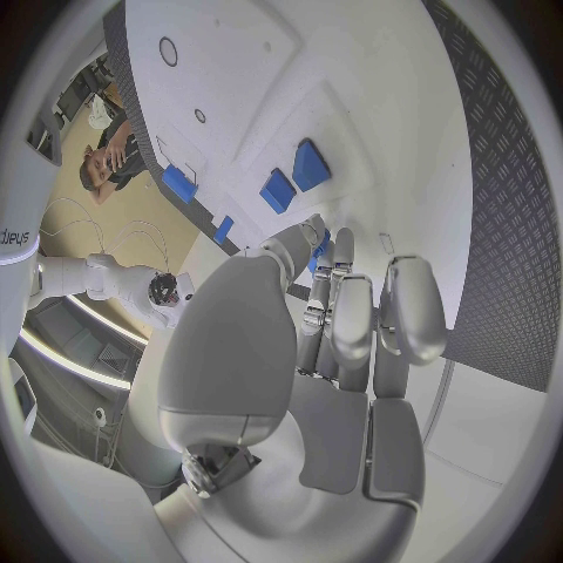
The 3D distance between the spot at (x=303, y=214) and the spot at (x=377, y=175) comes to 3.1 inches.
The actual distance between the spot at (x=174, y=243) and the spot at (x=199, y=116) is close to 67.1 inches.
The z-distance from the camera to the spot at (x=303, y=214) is 5.6 inches.
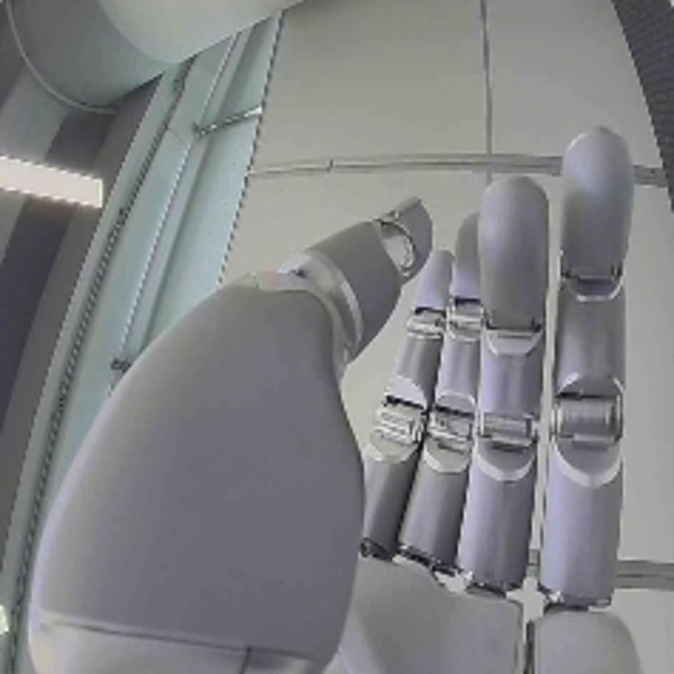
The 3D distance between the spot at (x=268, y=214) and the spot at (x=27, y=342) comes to 44.7 inches.
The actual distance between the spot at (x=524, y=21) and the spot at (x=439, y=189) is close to 28.3 inches.
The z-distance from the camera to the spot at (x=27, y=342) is 52.0 inches.
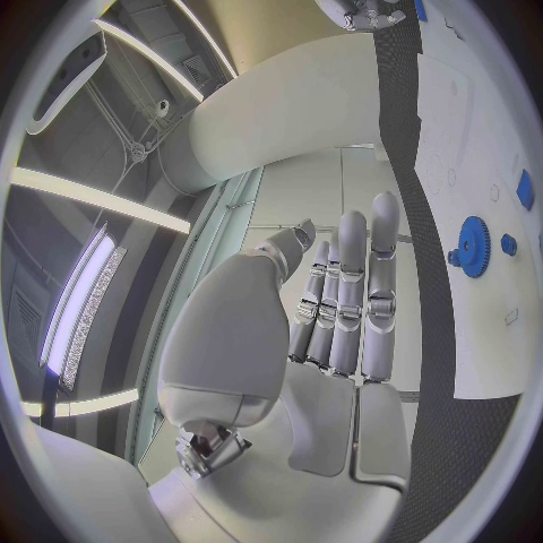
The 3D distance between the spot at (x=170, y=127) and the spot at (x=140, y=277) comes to 59.2 inches.
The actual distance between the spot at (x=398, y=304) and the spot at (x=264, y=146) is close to 58.2 inches.
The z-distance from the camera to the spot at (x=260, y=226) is 55.1 inches.
